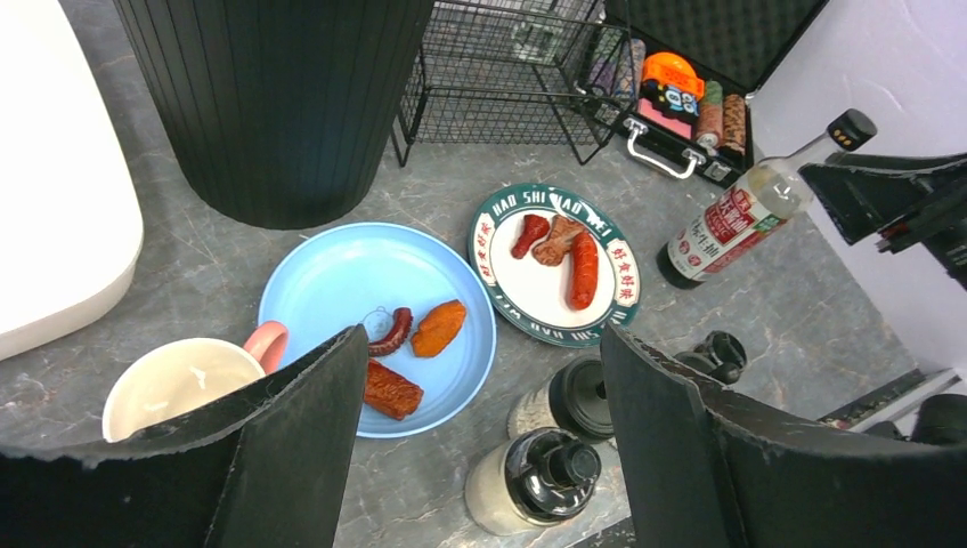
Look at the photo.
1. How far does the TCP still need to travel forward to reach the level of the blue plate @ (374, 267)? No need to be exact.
It's 22 centimeters.
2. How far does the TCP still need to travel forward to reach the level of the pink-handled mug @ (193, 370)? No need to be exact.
It's 7 centimeters.
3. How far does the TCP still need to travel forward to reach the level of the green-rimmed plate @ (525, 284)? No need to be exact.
It's 24 centimeters.
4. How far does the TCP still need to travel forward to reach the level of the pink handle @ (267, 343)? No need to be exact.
It's 9 centimeters.
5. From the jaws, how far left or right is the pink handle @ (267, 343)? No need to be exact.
About 14 centimeters left, I think.
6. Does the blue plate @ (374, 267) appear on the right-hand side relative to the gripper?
no
